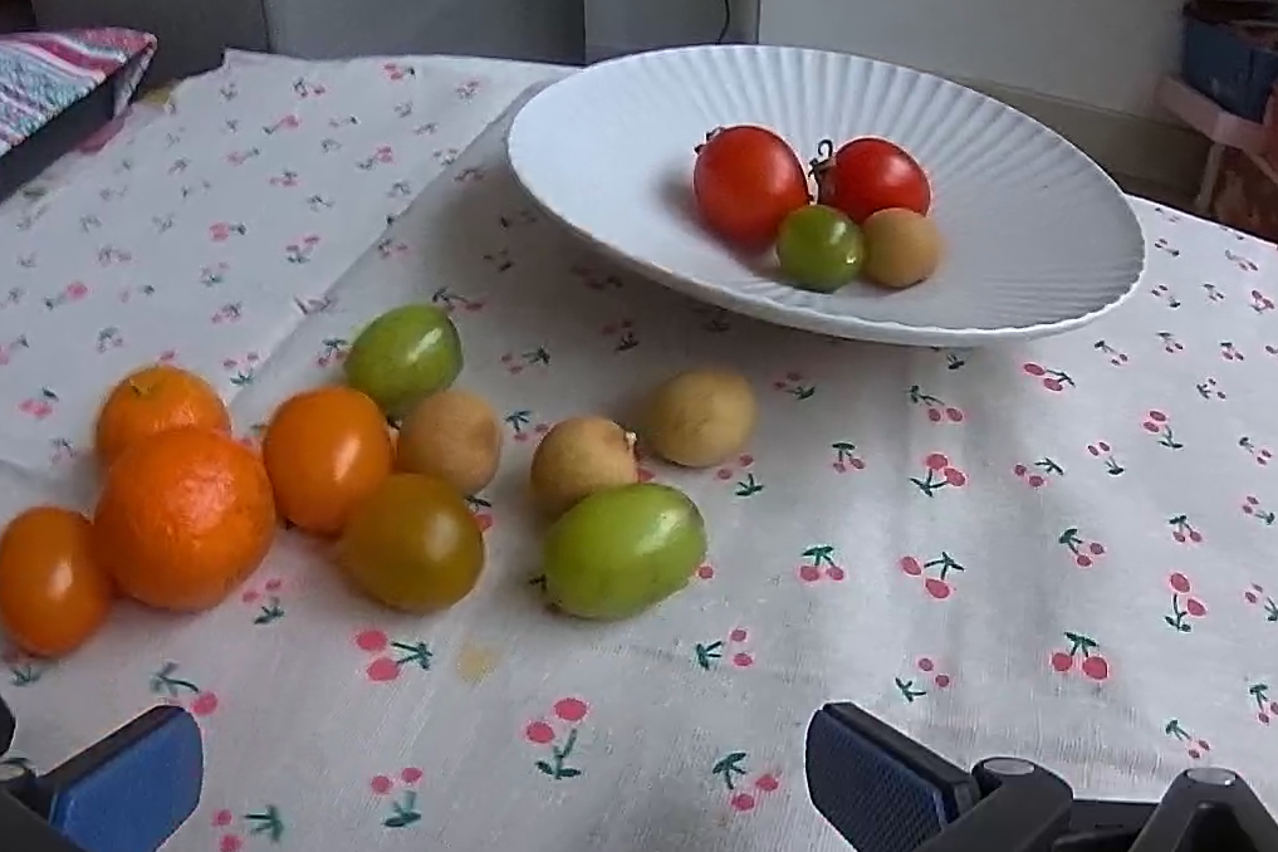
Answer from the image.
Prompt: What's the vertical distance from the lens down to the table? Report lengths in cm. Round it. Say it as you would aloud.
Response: Sixteen centimetres.

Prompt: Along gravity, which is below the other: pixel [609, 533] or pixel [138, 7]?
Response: Pixel [609, 533].

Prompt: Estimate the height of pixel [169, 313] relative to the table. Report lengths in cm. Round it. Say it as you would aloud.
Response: Zero centimetres.

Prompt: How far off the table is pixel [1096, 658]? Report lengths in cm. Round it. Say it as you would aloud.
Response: Zero centimetres.

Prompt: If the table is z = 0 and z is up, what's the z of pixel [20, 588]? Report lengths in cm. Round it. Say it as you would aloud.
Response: Two centimetres.

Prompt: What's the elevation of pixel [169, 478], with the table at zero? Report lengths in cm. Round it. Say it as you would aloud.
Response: Three centimetres.

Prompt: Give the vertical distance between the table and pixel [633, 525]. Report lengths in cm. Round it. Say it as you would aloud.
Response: Two centimetres.

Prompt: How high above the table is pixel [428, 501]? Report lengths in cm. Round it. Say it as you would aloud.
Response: Two centimetres.

